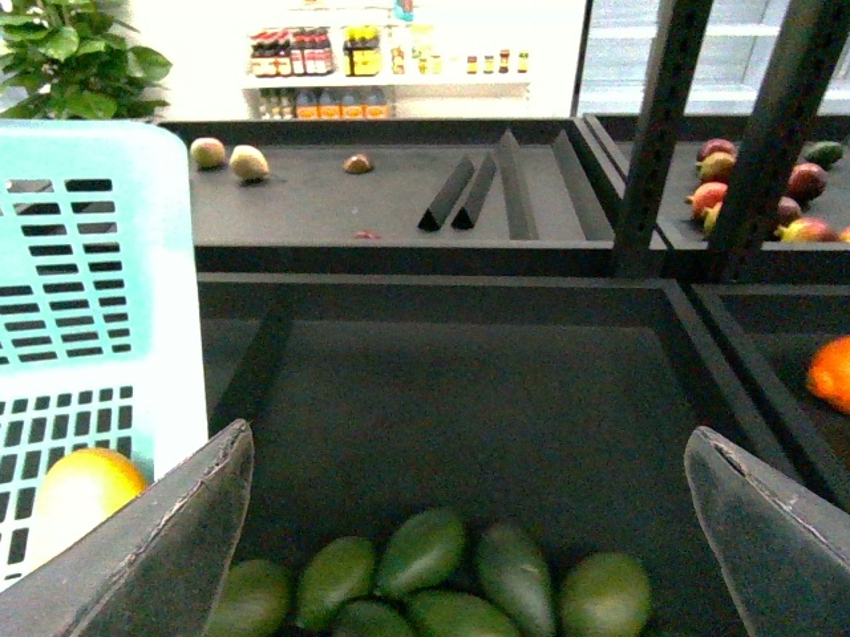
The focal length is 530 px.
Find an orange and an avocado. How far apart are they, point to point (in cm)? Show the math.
Orange: pixel (828, 381), depth ~ 62.6 cm
Avocado: pixel (511, 567), depth ~ 42.8 cm
Offset in the image plane ~ 43.1 cm
Depth offset = 62.6 - 42.8 = 19.8 cm
Total distance = sqrt(offset in the image plane**2 + depth offset**2) = sqrt(43.1**2 + 19.8**2) = 47.4 cm
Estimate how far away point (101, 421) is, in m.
0.384
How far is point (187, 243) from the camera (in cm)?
26.1
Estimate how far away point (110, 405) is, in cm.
39.0
